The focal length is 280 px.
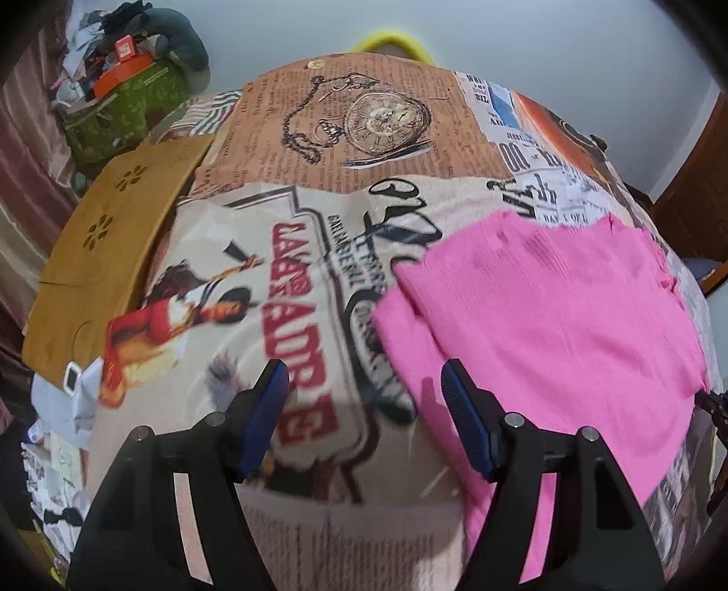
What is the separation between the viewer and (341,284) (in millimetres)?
209

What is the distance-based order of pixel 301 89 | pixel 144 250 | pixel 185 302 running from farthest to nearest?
pixel 301 89
pixel 144 250
pixel 185 302

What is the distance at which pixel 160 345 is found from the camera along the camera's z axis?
0.163m

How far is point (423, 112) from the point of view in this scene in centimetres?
35.1

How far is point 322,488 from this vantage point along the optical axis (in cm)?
12.9

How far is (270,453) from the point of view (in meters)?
0.141

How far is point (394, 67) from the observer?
420 mm

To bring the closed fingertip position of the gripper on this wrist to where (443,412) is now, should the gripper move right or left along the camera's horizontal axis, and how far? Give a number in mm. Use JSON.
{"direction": "right", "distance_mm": 41}

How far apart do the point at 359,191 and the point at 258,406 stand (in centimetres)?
29.2

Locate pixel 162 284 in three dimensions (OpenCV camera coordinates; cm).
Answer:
(-20.4, -0.9, 22.7)

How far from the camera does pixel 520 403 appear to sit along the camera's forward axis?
131 mm

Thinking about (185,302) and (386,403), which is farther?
(185,302)

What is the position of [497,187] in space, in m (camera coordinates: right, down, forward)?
(0.155, -0.124, 0.286)

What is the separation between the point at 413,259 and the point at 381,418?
5.10 inches

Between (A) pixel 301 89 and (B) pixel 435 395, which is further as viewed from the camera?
(A) pixel 301 89

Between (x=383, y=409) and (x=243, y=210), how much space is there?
25.9cm

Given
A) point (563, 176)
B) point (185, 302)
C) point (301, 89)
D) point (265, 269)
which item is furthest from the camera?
point (301, 89)

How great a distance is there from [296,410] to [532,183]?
337 millimetres

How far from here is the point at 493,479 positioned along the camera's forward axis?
0.061 meters

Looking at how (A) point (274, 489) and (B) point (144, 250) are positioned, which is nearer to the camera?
(A) point (274, 489)

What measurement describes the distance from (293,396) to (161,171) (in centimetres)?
48.8

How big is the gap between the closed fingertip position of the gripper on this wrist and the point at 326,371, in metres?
0.044

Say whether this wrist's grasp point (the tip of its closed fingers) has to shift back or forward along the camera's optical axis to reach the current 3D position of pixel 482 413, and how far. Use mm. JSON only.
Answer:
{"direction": "back", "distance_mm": 52}

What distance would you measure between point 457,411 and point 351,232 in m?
0.222

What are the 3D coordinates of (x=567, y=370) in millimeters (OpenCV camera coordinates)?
(128, 49, 139)

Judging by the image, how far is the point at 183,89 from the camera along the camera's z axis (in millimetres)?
877

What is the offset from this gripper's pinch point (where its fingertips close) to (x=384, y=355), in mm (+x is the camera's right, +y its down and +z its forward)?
(12, 4, 41)
